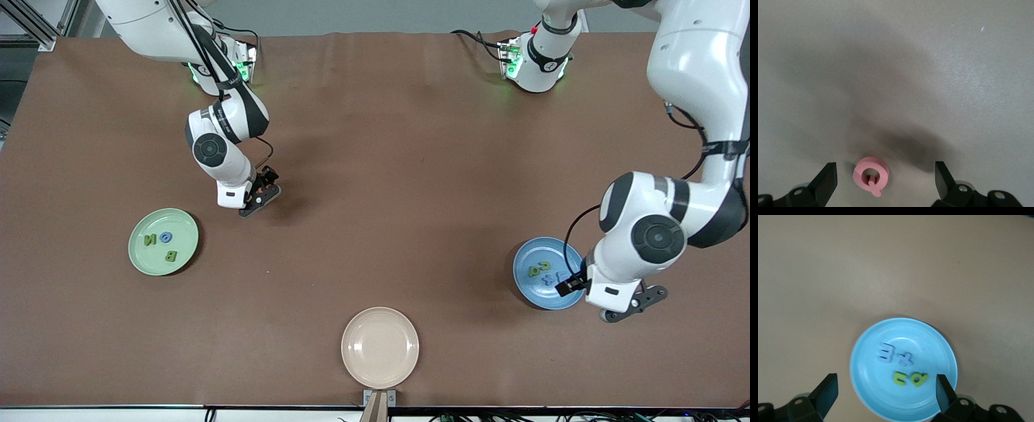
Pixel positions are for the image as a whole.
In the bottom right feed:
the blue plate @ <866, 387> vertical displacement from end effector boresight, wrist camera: 9 cm down
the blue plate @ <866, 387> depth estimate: 33 cm
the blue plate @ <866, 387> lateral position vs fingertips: 5 cm left
